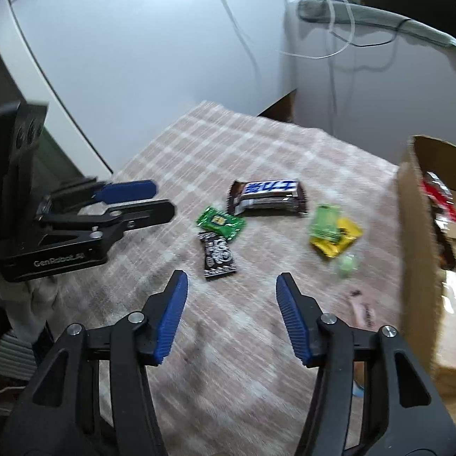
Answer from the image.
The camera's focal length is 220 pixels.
The camera is separated from the green sweet near (215, 220) by 22 cm.
The real-world width of the green sweet near (215, 220) is close to 2 cm.
The 3D distance between the green sweet near (215, 220) and the black candy packet near (219, 262) comes to 4 cm.
